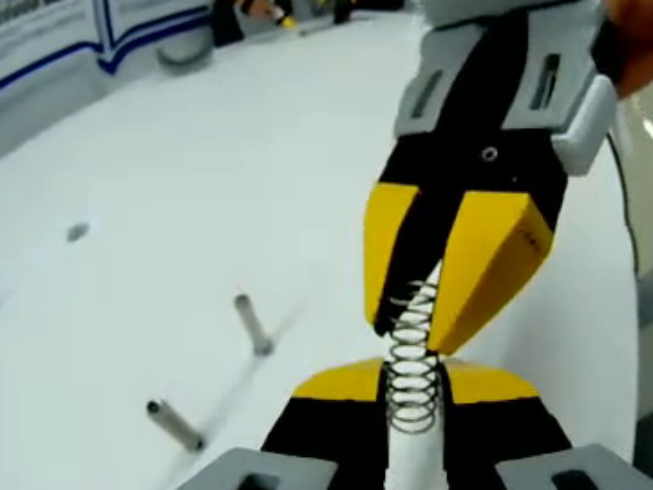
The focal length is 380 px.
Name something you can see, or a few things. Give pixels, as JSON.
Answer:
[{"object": "spring", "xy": [411, 362]}]

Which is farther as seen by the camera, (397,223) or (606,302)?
(606,302)

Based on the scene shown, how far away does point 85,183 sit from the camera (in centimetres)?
51.8

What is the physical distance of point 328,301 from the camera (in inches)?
12.35

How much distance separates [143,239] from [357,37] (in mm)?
1000

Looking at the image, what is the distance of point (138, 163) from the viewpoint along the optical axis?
1.786 ft

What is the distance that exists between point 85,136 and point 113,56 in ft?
5.16

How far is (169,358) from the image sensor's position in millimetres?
284

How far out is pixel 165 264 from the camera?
0.37 meters

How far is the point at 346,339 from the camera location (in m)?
0.28

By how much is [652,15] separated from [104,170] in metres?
0.68

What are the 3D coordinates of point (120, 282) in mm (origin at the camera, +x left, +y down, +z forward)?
(212, 46, 352)

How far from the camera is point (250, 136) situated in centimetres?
56.7

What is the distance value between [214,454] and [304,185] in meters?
0.31

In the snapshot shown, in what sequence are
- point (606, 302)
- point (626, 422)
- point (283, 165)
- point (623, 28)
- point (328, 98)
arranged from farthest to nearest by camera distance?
point (328, 98)
point (283, 165)
point (606, 302)
point (626, 422)
point (623, 28)

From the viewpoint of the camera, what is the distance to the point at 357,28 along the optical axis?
121.8 centimetres

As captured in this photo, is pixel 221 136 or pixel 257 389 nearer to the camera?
pixel 257 389

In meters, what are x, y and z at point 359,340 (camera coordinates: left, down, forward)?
(-0.022, 0.072, 0.282)
